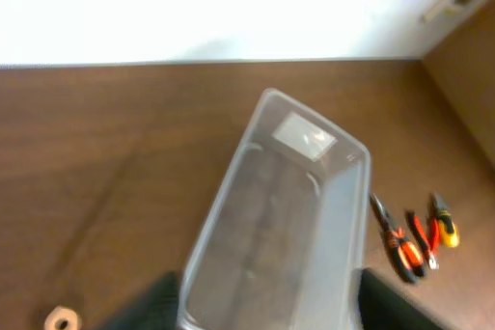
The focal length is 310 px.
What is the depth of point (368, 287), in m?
0.080
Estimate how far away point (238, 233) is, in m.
0.422
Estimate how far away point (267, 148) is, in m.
0.513
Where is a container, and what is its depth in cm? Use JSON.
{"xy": [270, 285], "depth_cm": 41.1}
